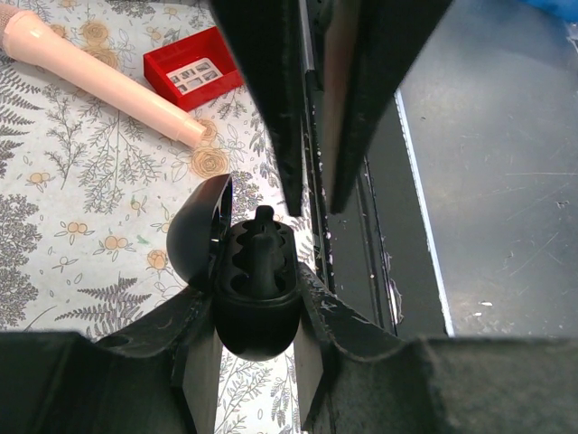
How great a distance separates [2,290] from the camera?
302 millimetres

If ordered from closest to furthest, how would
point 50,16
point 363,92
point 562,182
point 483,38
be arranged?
point 363,92 < point 50,16 < point 562,182 < point 483,38

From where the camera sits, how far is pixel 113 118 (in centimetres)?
39.2

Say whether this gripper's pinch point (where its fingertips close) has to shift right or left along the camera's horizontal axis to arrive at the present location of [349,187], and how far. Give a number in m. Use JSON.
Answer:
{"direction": "right", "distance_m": 0.030}

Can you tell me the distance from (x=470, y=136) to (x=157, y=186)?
41.4cm

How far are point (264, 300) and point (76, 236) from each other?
0.303 meters

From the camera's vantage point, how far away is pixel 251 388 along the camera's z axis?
333 mm

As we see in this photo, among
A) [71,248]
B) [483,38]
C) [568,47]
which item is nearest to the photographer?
[71,248]

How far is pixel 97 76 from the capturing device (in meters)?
0.369

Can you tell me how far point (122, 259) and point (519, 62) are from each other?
661mm

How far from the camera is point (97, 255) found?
1.101 feet

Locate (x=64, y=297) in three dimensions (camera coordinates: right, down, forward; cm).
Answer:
(-19.0, 6.8, 31.4)

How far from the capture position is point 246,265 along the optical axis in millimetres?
109

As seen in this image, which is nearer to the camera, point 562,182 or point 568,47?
point 562,182

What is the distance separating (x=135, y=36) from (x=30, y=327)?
334 millimetres

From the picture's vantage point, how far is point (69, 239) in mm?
334

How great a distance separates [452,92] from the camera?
0.563 meters

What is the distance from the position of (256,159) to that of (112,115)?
15.7 cm

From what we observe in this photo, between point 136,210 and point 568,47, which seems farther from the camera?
point 568,47

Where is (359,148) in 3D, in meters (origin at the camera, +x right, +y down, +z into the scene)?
(0.019, -0.018, 0.107)

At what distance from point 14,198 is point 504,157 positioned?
578 mm

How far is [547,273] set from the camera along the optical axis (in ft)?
1.579

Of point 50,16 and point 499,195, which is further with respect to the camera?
point 499,195

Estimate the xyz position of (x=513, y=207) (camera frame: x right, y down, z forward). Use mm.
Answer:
(282, -12, 508)

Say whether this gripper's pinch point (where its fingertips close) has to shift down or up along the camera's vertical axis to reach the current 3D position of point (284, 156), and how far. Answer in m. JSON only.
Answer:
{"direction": "up", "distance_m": 0.037}

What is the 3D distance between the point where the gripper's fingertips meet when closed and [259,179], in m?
0.275

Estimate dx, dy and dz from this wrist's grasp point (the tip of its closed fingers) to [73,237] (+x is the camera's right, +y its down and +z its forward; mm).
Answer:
(-182, -2, 187)
